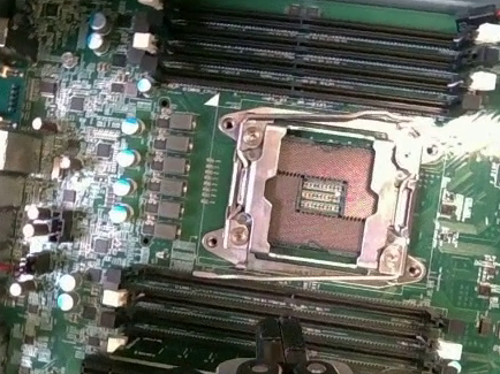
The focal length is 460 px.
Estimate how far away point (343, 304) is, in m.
0.21
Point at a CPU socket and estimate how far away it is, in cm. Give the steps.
Location: (322, 197)
Edge pixels: (229, 192), (413, 200)
Span in the image = sqrt((413 - 229)**2 + (200 - 192)**2) = 184 px
Physical span ~ 8.3 cm
Depth = focal length * physical span / span in the image = 460 * 8.3 / 184 = 20.8 cm
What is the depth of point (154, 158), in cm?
21.6
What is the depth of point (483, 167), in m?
0.20
